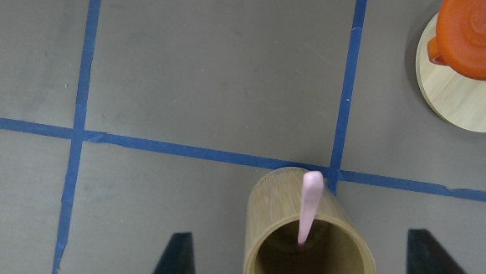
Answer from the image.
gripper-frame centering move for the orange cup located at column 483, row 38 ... right by 10.4 cm / up by 8.6 cm
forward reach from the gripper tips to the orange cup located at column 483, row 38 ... 5.9 cm
